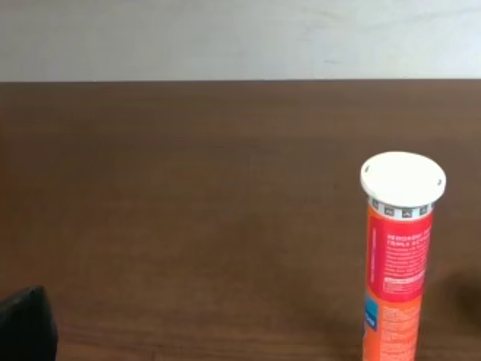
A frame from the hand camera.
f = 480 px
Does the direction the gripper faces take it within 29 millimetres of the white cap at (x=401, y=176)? No.
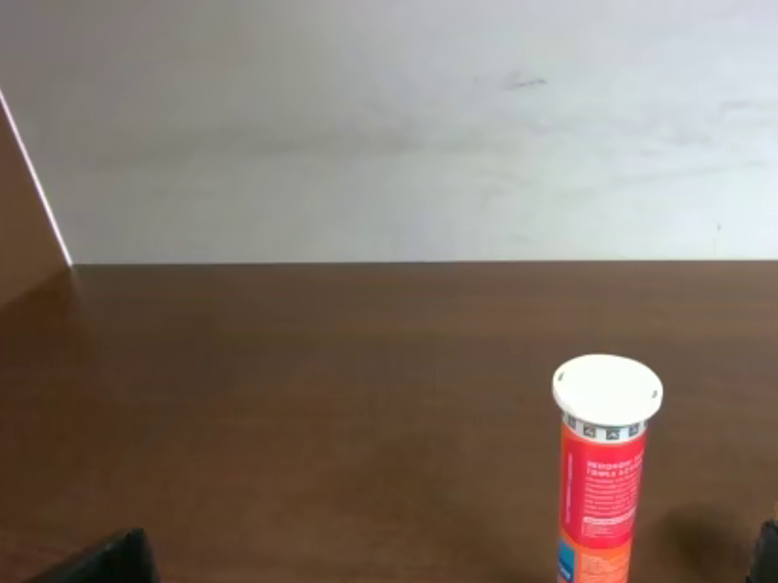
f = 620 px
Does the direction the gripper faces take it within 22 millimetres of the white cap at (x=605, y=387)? No.
